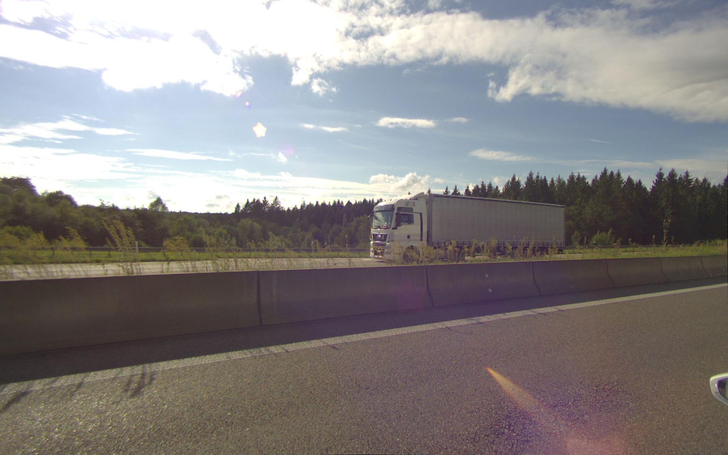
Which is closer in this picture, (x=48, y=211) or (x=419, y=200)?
(x=419, y=200)

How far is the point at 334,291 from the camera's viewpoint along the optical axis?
6.77m

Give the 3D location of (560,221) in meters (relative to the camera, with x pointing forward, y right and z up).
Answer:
(29.06, 15.09, 0.66)

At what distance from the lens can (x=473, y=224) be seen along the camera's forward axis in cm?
2423

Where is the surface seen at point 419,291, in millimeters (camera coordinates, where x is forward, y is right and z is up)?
(7651, 1076, -1206)

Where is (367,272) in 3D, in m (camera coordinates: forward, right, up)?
(7.14, 0.01, -0.77)

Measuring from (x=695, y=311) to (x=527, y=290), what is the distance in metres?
3.13

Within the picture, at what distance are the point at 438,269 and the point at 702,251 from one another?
567 inches

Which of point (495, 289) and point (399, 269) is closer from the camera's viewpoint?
point (399, 269)

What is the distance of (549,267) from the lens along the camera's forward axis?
33.0 feet

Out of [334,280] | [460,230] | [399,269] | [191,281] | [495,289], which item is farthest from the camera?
[460,230]

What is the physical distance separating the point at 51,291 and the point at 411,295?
18.5 ft

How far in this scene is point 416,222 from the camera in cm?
2205

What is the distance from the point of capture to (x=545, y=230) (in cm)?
2831

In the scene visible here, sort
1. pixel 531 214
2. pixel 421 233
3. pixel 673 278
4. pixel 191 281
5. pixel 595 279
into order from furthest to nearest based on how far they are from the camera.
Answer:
pixel 531 214
pixel 421 233
pixel 673 278
pixel 595 279
pixel 191 281

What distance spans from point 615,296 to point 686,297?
1724 mm

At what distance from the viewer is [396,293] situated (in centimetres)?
738

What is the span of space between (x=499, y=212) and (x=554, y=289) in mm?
16735

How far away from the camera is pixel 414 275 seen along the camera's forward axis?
25.5ft

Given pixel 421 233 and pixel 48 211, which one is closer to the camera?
pixel 421 233

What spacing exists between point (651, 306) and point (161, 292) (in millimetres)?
9044

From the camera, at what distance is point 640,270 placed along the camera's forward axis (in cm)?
1248

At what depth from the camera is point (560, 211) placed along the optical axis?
1150 inches
